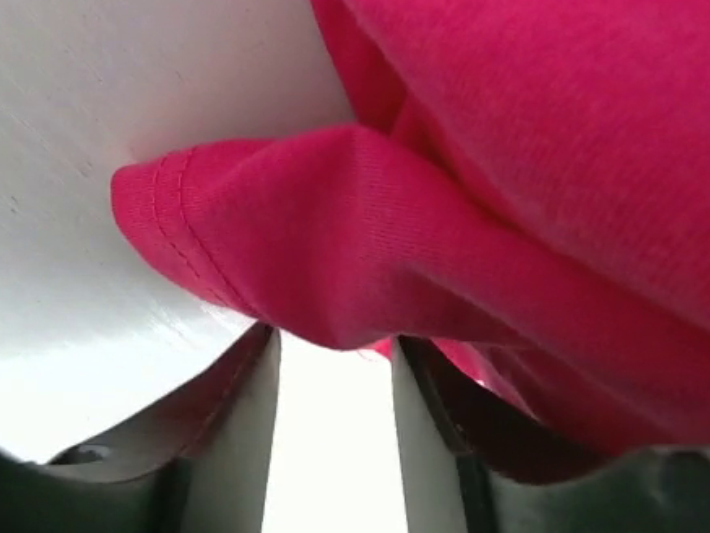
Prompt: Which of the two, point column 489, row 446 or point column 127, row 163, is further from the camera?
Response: point column 127, row 163

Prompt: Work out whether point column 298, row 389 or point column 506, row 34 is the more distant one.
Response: point column 298, row 389

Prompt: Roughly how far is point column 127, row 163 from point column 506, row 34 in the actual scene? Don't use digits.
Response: eight centimetres

